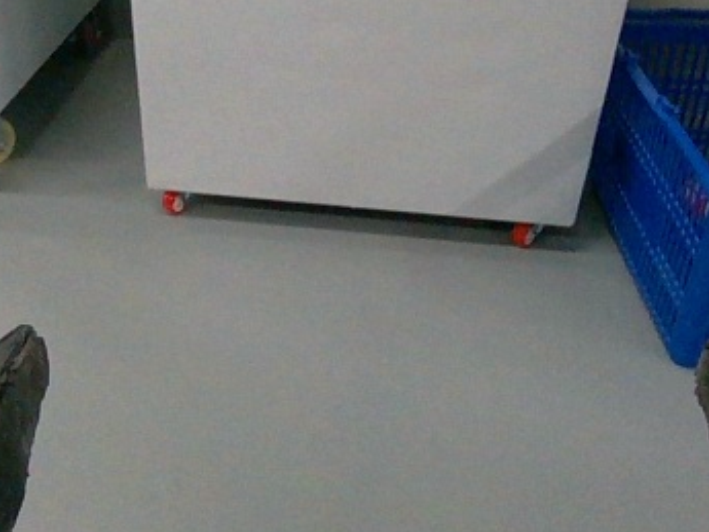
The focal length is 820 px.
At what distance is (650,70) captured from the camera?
105.4cm

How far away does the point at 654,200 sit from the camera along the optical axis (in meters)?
0.864

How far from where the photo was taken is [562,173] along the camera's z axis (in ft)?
2.948

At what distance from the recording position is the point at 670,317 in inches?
32.89

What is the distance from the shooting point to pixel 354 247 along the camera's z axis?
963mm

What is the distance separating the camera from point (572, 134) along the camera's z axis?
87.1 centimetres

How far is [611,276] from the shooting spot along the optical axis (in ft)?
3.143

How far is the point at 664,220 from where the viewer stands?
0.850 m
